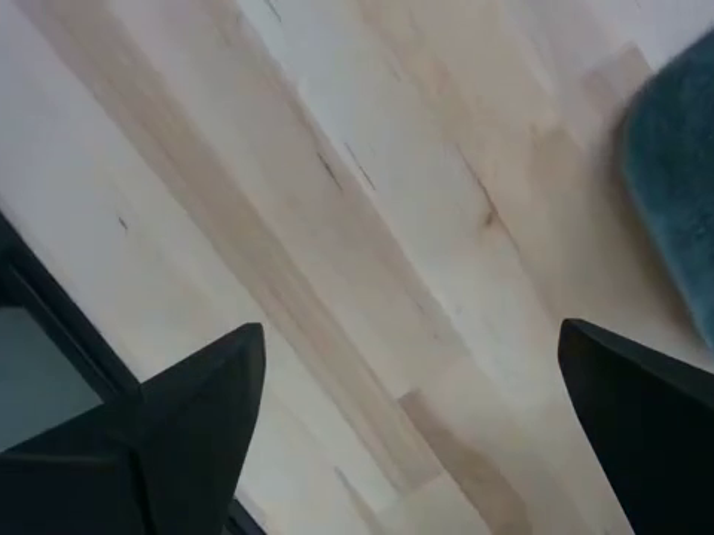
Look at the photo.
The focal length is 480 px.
Q: Seen from the camera, which is farther off, pixel (249, 82) or pixel (43, 385)?
A: pixel (43, 385)
Q: What depth does the camera see pixel (240, 292) at?
A: 23 cm
Q: Camera distance of pixel (188, 159)?
A: 21 cm
Q: Length of the straight line joining pixel (43, 385) and pixel (249, 82)?
A: 18 cm
